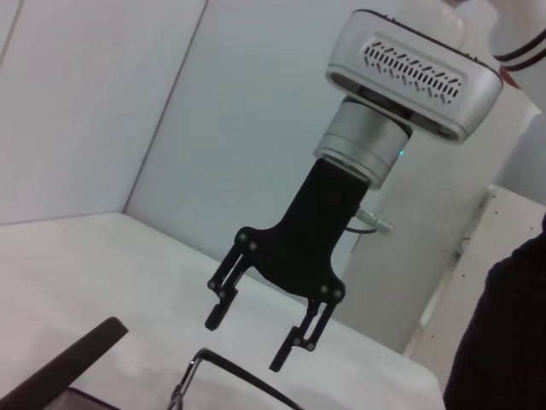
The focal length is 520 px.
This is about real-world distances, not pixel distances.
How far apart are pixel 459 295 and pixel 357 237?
117.4 cm

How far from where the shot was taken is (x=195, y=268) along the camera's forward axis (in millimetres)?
795

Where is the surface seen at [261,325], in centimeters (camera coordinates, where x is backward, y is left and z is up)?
(-68.9, 0.8, -15.6)

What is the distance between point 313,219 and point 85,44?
417 millimetres

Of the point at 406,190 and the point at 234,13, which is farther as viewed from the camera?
the point at 406,190

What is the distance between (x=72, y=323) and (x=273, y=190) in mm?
443

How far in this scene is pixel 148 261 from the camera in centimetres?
73.4

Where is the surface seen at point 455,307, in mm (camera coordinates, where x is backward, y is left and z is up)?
(-1869, -669, -357)

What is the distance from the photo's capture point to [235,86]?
867 mm

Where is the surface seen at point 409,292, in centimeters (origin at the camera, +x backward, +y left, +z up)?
(-193.4, -52.4, -31.4)

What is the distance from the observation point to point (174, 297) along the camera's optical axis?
65.1 cm

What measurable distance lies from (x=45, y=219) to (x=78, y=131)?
0.418 ft

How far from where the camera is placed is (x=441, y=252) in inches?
75.65

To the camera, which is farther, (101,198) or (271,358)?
(101,198)

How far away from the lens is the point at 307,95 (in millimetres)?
845

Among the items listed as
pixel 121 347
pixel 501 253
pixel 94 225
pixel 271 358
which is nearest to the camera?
pixel 121 347

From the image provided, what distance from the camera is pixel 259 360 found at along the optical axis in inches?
23.07

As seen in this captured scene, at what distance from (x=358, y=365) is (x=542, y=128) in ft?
6.482

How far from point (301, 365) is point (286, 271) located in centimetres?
30.2

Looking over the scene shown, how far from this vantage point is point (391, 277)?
1.909 meters

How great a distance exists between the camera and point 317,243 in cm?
35.5

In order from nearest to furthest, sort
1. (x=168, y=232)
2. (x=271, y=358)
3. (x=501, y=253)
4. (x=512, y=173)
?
1. (x=271, y=358)
2. (x=168, y=232)
3. (x=501, y=253)
4. (x=512, y=173)
